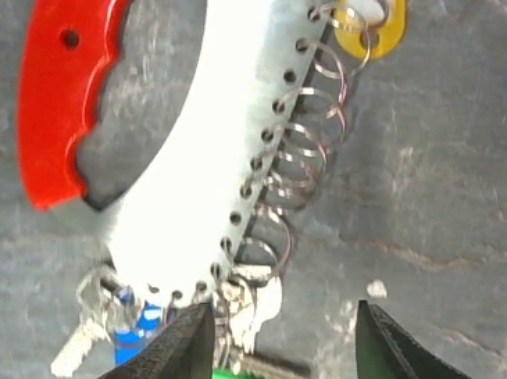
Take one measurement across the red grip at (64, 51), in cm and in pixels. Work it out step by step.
Real size ≈ 2.9 cm
Endpoints: (25, 41), (113, 65)
Size in pixels = √((113 - 25)² + (65 - 41)²) = 91 px
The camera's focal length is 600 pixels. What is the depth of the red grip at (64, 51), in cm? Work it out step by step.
Distance = focal length × real size / size in pixels = 600 × 2.9 / 91 = 19.1 cm
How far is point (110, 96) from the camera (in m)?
0.200
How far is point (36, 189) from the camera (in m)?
0.206
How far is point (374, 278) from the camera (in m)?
0.216
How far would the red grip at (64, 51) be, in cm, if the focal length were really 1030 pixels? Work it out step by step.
Distance = focal length × real size / size in pixels = 1030 × 2.9 / 91 = 32.8 cm
